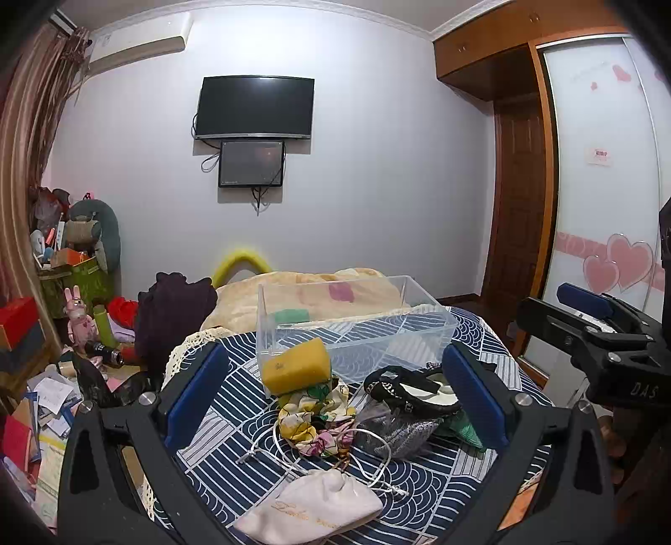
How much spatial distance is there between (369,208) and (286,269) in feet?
2.33

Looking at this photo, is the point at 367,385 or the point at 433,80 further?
the point at 433,80

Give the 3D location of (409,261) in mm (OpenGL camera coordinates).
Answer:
(583, 74, -2000)

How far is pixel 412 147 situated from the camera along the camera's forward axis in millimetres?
1732

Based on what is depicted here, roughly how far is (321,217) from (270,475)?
1.60 metres

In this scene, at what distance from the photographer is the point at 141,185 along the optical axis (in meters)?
1.24

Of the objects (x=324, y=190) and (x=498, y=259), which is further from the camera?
(x=498, y=259)

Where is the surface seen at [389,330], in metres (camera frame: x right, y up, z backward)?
(0.089, -0.098, -0.414)

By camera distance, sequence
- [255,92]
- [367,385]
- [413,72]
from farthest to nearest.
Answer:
[413,72] > [255,92] > [367,385]

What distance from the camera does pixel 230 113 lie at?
125.1 cm

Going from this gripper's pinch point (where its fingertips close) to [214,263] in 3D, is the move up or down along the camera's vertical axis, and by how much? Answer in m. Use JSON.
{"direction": "up", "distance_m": 0.087}

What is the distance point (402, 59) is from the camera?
4.900 feet

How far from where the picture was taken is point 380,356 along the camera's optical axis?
294mm

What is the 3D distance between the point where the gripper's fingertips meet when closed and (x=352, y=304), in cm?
31.2

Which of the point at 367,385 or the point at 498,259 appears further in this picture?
the point at 498,259

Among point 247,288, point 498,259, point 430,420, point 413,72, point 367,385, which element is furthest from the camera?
point 498,259

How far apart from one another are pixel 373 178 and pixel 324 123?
1.679 feet

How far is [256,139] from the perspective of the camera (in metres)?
1.36

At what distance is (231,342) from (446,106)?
2307mm

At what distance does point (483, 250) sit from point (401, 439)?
8.033ft

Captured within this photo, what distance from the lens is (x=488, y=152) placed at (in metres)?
1.96

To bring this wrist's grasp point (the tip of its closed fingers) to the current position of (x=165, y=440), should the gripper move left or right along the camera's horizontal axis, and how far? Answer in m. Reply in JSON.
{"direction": "left", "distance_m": 0.052}

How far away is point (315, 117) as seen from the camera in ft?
4.84

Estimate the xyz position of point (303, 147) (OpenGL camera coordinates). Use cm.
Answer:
(-20.5, 79.1, -151.5)

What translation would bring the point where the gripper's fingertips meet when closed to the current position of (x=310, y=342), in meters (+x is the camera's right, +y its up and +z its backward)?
(-0.025, -0.036, -0.119)

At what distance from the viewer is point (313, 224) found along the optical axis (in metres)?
1.68

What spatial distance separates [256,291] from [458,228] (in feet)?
6.16
